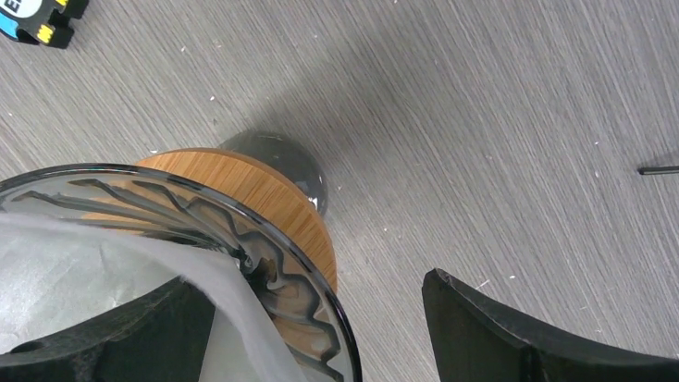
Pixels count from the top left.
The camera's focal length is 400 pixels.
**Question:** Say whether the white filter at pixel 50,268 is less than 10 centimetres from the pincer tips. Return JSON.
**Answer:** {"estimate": true}

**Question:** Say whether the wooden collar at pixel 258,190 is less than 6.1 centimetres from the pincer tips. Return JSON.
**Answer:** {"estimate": true}

